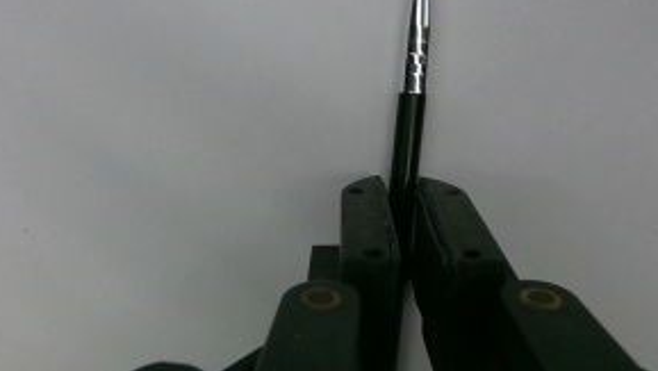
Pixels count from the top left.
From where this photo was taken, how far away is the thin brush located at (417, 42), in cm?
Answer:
The distance from the camera to the thin brush located at (417, 42) comes out to 10.5 centimeters.
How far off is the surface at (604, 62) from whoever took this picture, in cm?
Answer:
Relative to the camera, the surface at (604, 62) sits at a depth of 10.3 centimeters.
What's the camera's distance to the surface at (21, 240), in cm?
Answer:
From the lens, the surface at (21, 240) is about 11.5 centimeters away.
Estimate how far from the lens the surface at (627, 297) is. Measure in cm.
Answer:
The surface at (627, 297) is at a depth of 10.6 centimeters.
